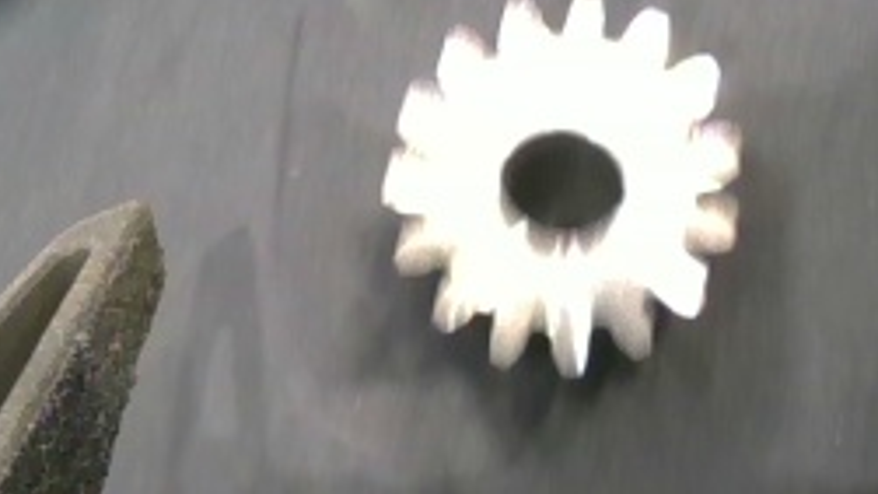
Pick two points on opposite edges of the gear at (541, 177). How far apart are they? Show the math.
True span ≈ 4.1 cm
Edge pixels: (404, 143), (737, 226)
Span in the image = √((737 - 404)² + (226 - 143)²) = 343 px
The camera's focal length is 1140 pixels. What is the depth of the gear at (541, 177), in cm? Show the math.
Distance from the camera = focal length × true span / span in the image = 1140 × 4.1 / 343 = 13.6 cm
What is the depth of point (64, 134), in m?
0.164
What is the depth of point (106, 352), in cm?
11.2
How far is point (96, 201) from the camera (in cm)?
16.4
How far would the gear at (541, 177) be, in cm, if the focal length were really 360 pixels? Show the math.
Distance from the camera = focal length × true span / span in the image = 360 × 4.1 / 343 = 4.3 cm
